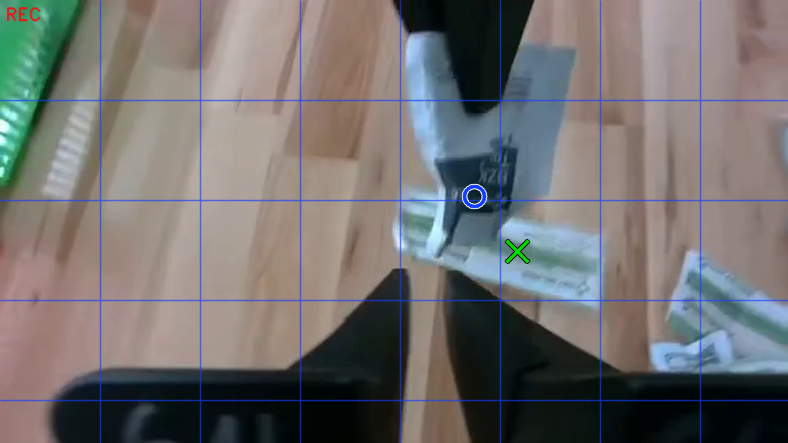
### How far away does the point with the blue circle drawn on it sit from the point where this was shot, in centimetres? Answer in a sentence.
In camera coordinates, the point with the blue circle drawn on it has a depth of 10.1 cm.

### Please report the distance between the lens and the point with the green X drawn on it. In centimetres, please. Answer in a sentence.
The camera sees the point with the green X drawn on it at a depth of 17.4 cm.

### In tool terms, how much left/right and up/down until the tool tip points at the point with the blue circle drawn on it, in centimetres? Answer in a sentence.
The sideways and vertical offset from the gripper's axis to the point with the blue circle drawn on it is 1.0 cm to the right and 2.8 cm up.

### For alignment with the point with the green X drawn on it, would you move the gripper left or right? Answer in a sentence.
From the hand's current position, the point with the green X drawn on it is to the right.

